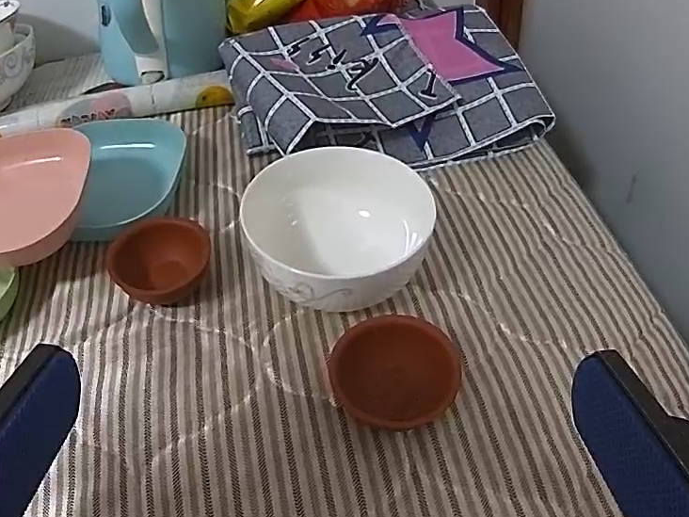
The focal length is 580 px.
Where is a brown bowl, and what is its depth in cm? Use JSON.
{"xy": [396, 369], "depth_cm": 32.0}
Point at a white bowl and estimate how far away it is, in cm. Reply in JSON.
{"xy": [339, 225], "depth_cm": 40.1}
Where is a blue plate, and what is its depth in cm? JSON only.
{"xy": [135, 153], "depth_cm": 50.1}
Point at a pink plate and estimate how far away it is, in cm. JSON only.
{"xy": [4, 203], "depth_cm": 41.0}
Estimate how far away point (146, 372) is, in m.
0.334
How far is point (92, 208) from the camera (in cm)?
45.0
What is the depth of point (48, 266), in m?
0.405
